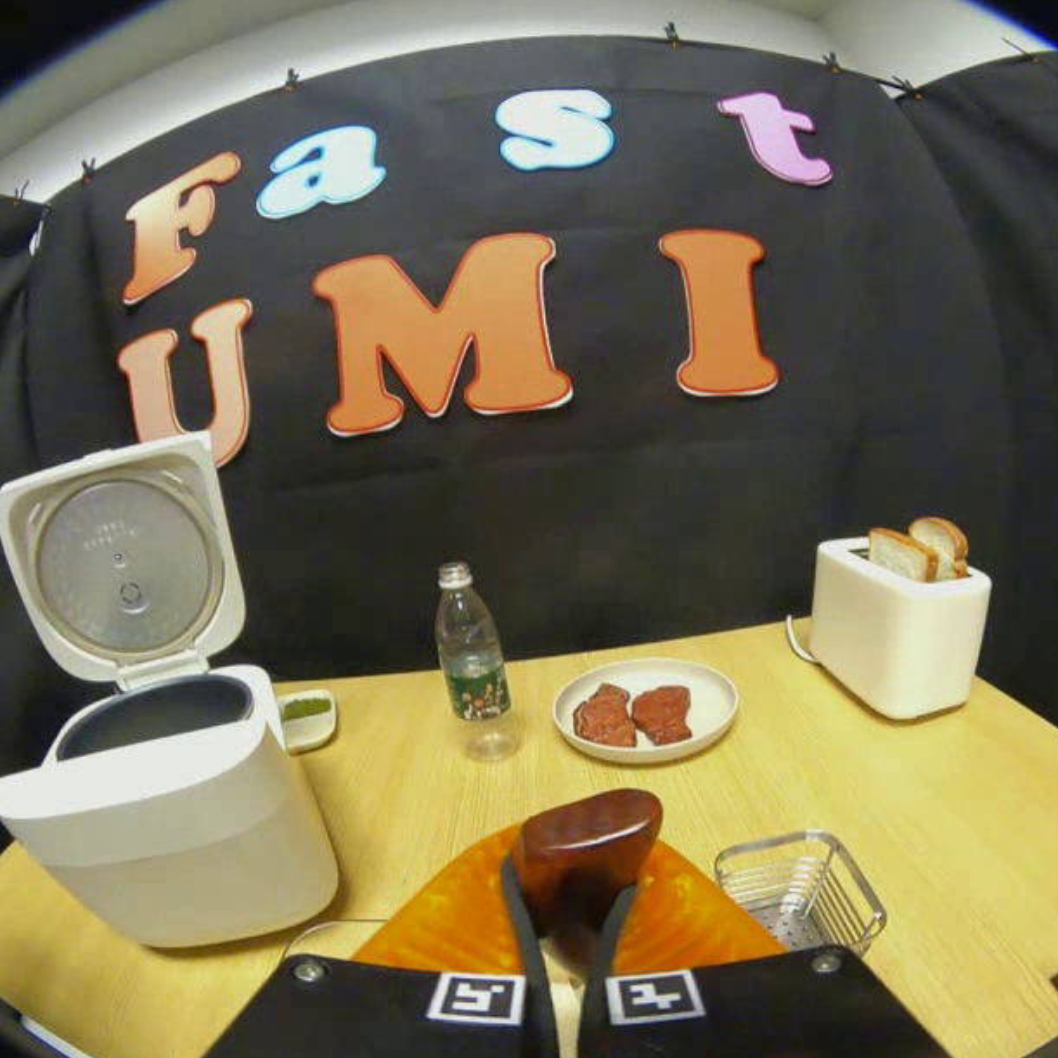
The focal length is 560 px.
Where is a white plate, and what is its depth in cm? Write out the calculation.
Pixel: (634, 674)
Edge pixels: (553, 710), (735, 710)
Size in pixels = 735 - 553 = 182 px
Actual size ~ 20.2 cm
Depth = focal length * actual size / size in pixels = 560 * 20.2 / 182 = 62.2 cm
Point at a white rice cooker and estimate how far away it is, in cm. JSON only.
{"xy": [165, 818], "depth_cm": 23.0}
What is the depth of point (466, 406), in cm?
75.1
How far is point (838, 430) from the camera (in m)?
0.776
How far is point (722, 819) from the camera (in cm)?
39.9
